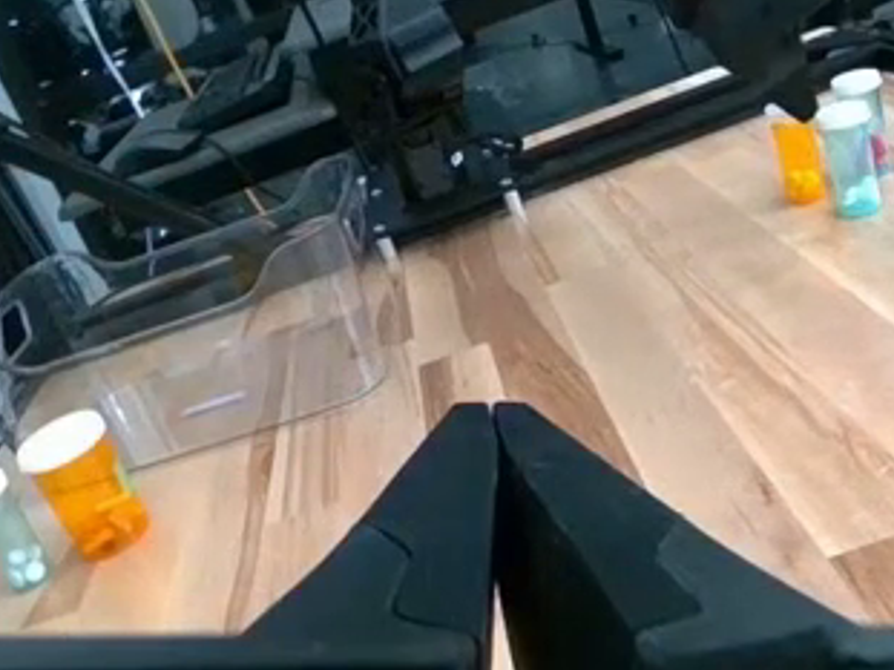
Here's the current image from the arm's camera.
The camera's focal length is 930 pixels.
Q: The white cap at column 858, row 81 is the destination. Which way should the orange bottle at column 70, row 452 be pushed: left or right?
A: right
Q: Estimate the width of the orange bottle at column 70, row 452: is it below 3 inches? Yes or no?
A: yes
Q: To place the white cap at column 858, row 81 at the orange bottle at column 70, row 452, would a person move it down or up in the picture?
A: down
